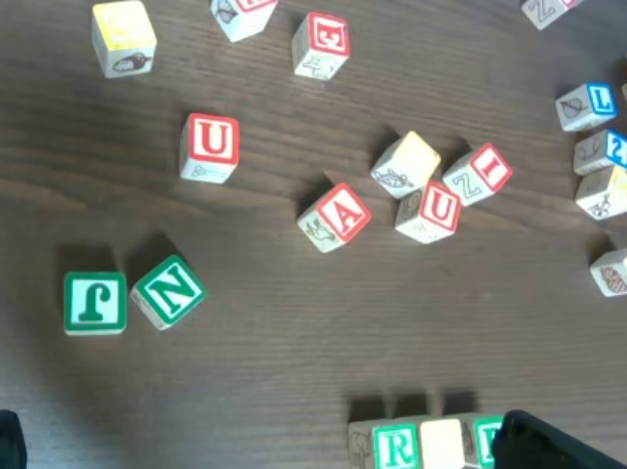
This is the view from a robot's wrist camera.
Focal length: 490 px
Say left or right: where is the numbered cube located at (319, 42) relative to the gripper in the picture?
right
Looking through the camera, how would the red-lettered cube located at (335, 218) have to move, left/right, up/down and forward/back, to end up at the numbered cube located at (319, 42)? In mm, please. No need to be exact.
left by 7 mm, then up by 121 mm, then forward by 23 mm
